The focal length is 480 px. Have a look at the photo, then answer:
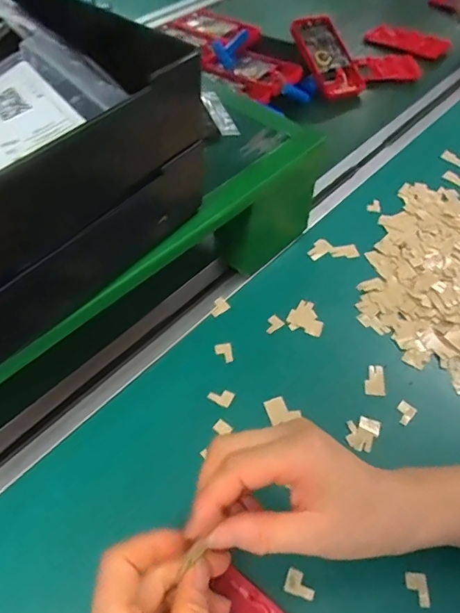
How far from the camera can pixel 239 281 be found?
1.440ft

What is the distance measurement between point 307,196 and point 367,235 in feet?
0.281

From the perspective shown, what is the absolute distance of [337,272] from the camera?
0.457 m

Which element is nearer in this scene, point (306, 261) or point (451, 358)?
point (451, 358)

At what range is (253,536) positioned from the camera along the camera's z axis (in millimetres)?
238

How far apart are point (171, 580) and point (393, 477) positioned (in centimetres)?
13.0

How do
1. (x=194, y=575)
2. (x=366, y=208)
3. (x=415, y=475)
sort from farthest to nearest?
(x=366, y=208) > (x=415, y=475) > (x=194, y=575)

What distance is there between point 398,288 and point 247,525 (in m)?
0.279

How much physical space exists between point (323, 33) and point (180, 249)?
494 mm

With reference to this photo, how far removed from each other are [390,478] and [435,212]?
1.092 feet

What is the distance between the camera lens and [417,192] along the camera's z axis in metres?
0.523

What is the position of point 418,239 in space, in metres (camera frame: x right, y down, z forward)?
(0.189, -0.067, 0.481)

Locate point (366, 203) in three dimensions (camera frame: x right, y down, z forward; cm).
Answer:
(14.5, -10.9, 51.2)

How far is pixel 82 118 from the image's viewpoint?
0.785ft

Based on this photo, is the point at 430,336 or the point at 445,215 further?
the point at 445,215

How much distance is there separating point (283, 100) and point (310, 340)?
35.9 centimetres

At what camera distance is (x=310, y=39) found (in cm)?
65.3

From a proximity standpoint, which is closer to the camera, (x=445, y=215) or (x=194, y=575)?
(x=194, y=575)

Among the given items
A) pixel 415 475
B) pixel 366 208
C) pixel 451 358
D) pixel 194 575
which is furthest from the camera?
pixel 366 208

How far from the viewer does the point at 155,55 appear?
0.943ft

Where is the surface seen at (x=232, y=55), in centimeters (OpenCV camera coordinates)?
(0.3, -34.6, 66.2)

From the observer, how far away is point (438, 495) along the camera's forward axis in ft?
0.873

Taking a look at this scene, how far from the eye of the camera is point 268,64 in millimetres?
642
